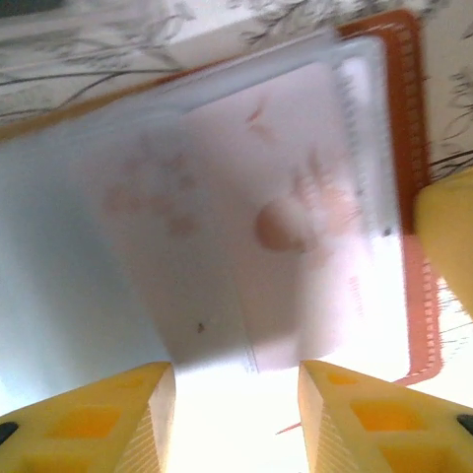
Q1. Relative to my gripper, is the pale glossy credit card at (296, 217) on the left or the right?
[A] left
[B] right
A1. B

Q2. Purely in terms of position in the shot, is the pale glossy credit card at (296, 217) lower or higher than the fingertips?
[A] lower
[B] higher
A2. B

